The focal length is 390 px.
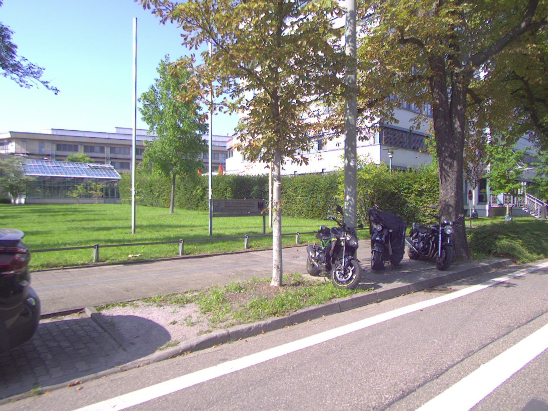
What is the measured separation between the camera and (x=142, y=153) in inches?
1005

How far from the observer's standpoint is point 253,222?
21101 millimetres

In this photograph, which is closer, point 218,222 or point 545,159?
point 218,222

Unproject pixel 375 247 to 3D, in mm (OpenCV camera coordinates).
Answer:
(2207, 883, 8670)

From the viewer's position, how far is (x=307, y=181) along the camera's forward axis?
2639 centimetres

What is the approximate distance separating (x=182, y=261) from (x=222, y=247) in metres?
1.74

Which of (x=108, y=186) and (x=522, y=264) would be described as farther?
(x=108, y=186)

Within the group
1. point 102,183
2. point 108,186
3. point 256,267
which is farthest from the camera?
point 102,183

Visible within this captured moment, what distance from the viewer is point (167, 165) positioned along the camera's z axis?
88.3ft

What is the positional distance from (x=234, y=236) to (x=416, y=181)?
1177 cm

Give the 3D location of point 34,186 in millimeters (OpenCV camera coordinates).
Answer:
(-29718, -2265, 47887)

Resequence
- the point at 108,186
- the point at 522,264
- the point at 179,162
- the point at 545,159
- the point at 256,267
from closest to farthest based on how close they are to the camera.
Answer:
the point at 256,267, the point at 522,264, the point at 179,162, the point at 545,159, the point at 108,186

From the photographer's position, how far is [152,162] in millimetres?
26196

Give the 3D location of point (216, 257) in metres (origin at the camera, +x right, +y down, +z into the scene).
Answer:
(-1.49, 1.28, 10.04)

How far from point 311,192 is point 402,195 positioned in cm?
666

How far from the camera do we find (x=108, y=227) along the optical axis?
57.4 feet

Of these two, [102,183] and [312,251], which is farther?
[102,183]

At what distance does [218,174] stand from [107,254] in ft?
84.1

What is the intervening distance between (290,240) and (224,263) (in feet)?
14.2

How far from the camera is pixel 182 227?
57.6 feet

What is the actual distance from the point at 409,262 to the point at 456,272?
53.6 inches

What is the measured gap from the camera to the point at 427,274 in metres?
8.31

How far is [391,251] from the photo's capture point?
877cm
